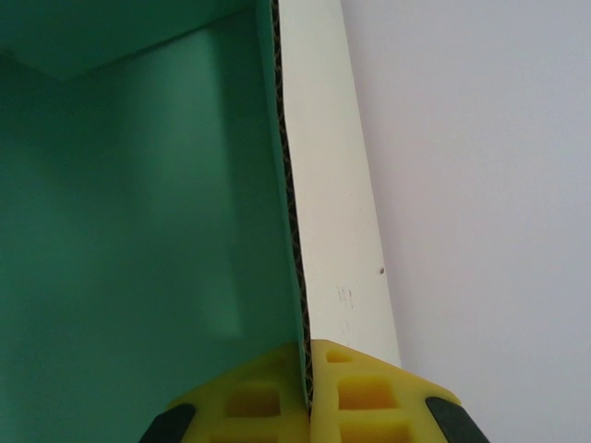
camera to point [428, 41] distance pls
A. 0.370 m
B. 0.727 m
A
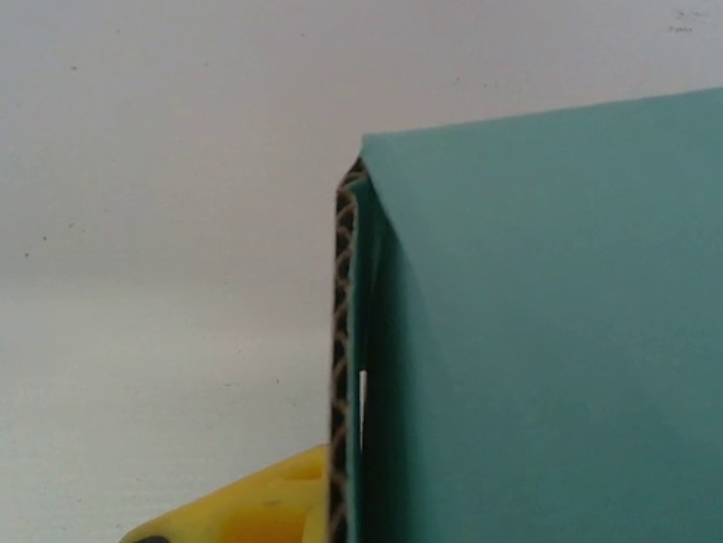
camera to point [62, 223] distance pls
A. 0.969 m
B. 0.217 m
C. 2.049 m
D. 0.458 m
B
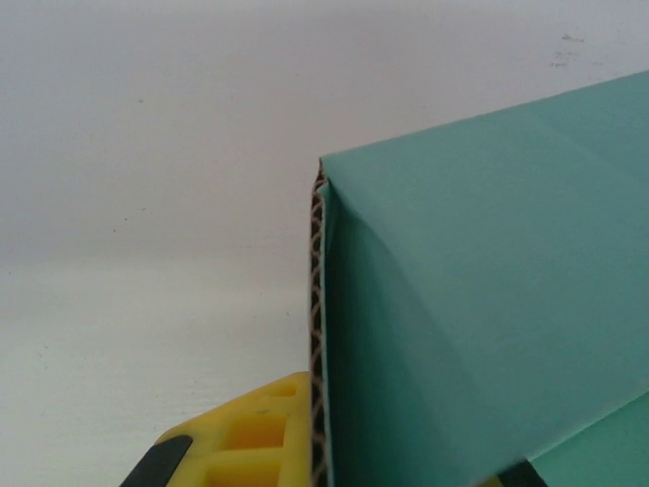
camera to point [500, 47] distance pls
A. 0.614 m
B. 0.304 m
B
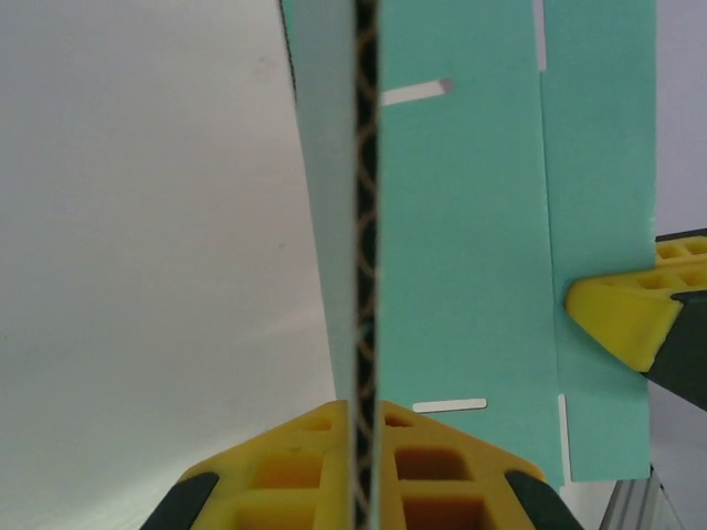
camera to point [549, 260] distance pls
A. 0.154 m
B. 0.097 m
A
